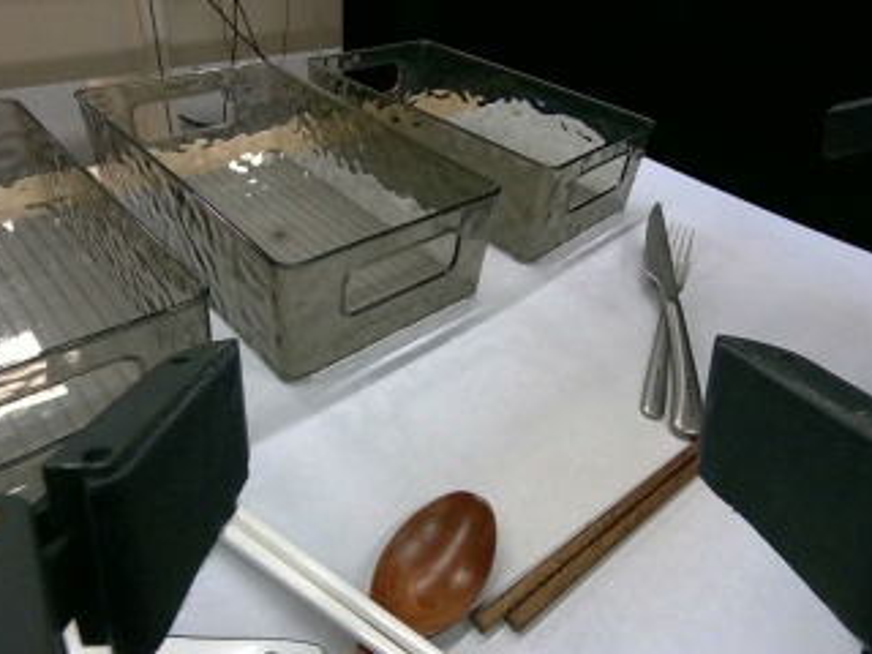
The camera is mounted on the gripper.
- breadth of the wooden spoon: 3.9 cm
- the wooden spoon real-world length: 5.8 cm
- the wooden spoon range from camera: 22.9 cm
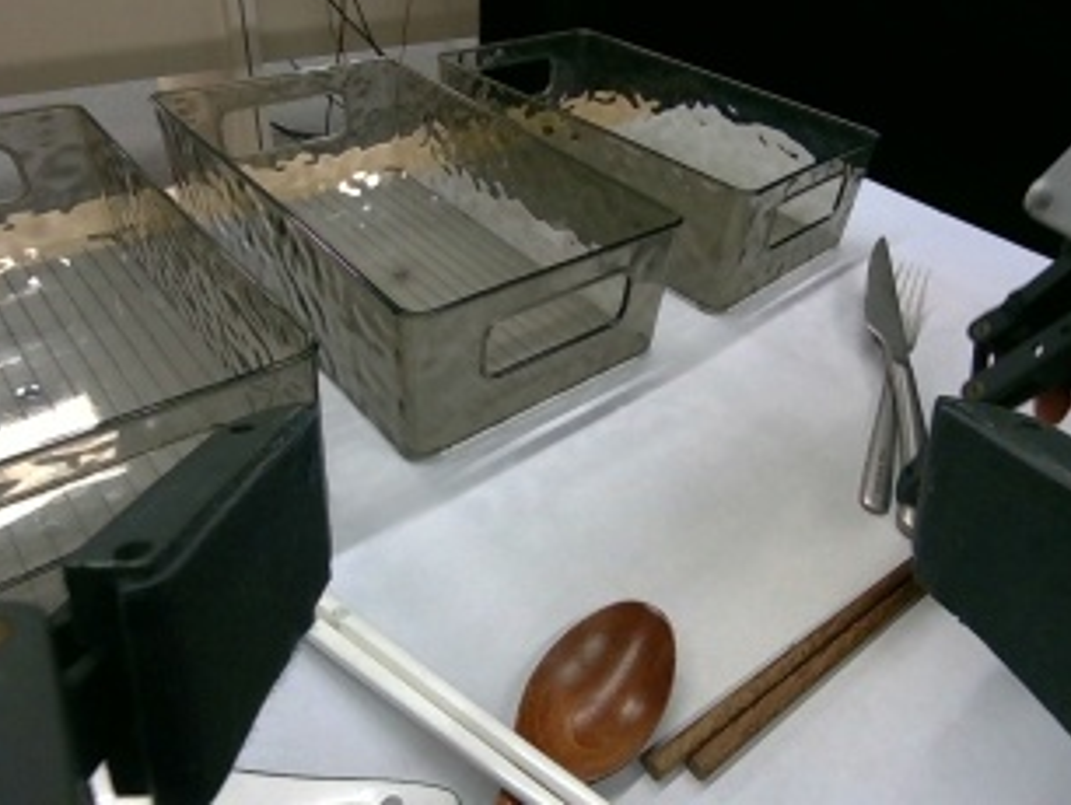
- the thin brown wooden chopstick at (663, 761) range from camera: 23.2 cm
